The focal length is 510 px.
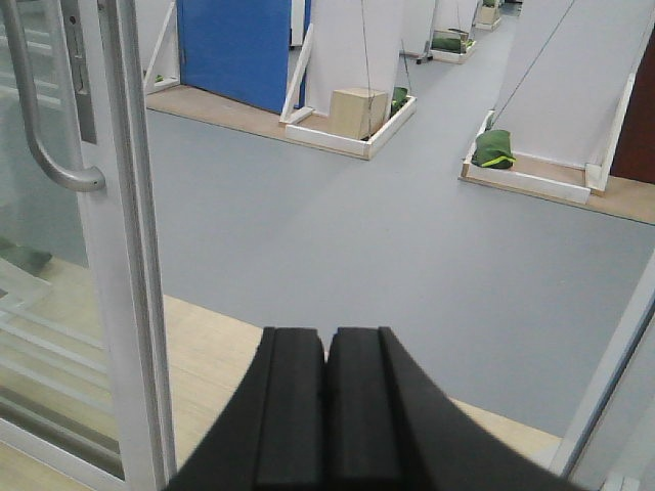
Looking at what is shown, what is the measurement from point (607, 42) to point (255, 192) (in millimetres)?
1952

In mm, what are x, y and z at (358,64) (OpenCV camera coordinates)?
(212, -984, 3036)

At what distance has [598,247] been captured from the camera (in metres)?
2.141

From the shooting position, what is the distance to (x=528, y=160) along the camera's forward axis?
294.8 centimetres

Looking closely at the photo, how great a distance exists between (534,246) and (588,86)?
1164 mm

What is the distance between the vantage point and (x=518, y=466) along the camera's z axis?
0.068m

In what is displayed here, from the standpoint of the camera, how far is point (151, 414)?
2.903 feet

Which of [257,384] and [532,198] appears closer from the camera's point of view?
[257,384]

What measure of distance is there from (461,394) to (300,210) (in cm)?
109.9

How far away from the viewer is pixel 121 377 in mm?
848

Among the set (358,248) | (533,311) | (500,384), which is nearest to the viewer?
(500,384)

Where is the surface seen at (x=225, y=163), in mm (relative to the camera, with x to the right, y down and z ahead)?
(-500, -338, 2598)

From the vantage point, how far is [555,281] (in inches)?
75.06

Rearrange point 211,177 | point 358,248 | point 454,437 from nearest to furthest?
point 454,437, point 358,248, point 211,177

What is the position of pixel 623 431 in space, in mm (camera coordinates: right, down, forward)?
(317, 213, 536)

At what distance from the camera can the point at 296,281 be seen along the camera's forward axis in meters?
1.796

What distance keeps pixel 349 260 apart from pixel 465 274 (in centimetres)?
43.8

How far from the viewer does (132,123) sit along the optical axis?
0.624m

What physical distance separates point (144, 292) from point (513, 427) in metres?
1.000

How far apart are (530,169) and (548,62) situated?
1.874 ft

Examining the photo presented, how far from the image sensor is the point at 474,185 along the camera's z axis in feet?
8.440

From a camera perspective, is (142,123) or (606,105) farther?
(606,105)

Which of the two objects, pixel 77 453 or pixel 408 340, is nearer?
pixel 77 453
